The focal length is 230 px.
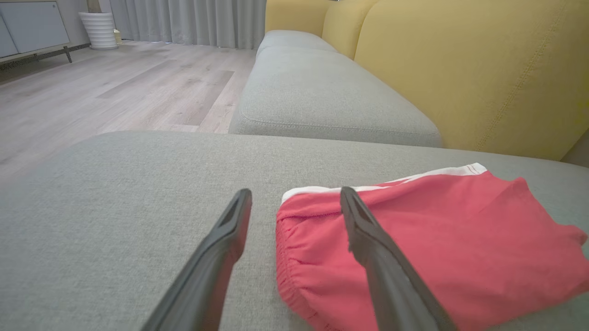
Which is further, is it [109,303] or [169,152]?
[169,152]

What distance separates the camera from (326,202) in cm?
18.4

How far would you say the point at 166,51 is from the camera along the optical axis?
2687 millimetres

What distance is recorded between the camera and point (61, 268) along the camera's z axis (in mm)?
166

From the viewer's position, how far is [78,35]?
230.3 centimetres

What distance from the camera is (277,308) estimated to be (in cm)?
15.8

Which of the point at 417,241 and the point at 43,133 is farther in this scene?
the point at 43,133

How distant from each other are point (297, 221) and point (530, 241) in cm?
21.6

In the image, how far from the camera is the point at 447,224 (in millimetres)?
208

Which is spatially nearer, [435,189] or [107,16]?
[435,189]

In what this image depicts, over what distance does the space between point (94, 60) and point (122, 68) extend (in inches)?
16.07

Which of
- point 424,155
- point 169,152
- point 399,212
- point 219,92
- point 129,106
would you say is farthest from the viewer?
point 219,92

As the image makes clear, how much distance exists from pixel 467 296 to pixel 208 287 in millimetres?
165

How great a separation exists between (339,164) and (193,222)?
0.20m

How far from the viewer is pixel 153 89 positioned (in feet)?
5.12

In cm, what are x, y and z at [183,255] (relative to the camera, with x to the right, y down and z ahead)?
(-9.1, 6.6, 18.4)

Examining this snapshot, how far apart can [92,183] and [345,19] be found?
1865 millimetres

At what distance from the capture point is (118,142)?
1.100ft

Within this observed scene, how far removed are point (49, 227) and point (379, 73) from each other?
1199 mm

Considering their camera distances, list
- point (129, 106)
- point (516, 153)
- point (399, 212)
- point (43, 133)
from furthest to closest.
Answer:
point (129, 106) → point (43, 133) → point (516, 153) → point (399, 212)

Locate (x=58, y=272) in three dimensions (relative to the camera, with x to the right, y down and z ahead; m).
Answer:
(-0.182, 0.075, 0.164)

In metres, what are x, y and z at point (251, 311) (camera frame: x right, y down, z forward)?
(-0.029, 0.095, 0.155)

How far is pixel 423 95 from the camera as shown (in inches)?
29.08
